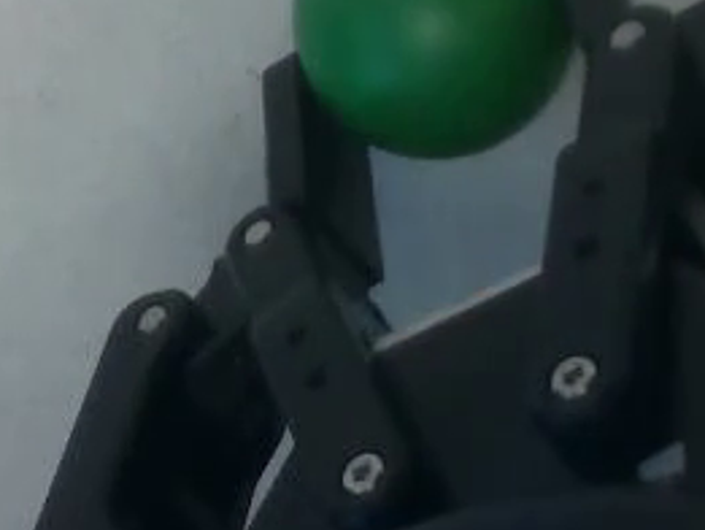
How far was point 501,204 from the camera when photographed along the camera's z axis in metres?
0.29

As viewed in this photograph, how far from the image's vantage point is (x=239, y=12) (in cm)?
27.3

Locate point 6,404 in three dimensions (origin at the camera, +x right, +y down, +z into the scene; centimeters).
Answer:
(-7.4, 3.0, 34.8)

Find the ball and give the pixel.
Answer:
[433,6]

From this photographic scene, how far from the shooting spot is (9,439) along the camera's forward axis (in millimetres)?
356

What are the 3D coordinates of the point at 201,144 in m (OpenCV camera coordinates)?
(-0.027, -0.022, 0.293)

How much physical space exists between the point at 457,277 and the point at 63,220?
0.07m

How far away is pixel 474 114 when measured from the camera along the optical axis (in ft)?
0.77

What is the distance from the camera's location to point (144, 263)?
0.32 meters

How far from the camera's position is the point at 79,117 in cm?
29.2

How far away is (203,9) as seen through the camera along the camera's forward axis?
0.897 feet

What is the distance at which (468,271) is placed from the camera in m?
0.30
